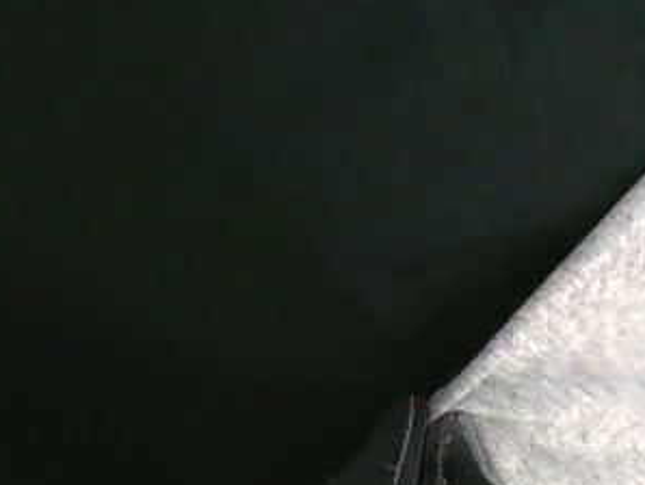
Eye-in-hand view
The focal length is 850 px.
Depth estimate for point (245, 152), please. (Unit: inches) 5.9 inches
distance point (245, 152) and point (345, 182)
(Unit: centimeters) 1.9 centimeters
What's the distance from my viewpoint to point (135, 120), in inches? 5.6 inches
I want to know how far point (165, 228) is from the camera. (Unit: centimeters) 14.5 centimeters
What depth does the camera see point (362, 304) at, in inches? 6.2 inches
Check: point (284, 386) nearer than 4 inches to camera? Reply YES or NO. NO
